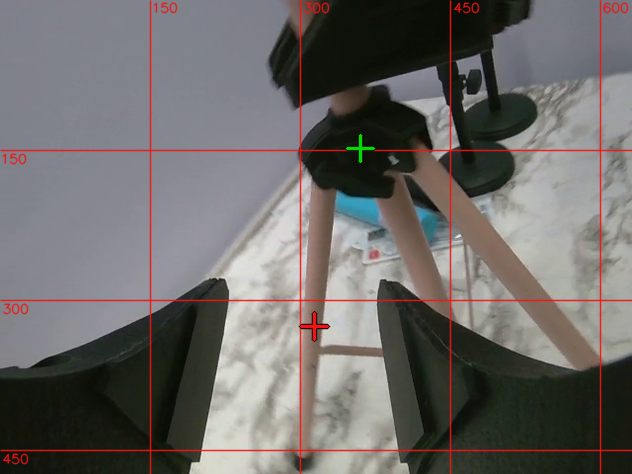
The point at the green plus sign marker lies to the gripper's right.
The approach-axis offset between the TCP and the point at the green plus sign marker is 58 millimeters.
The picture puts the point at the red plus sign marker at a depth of 251 millimeters.
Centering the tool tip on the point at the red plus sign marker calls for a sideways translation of 4 millimeters right.
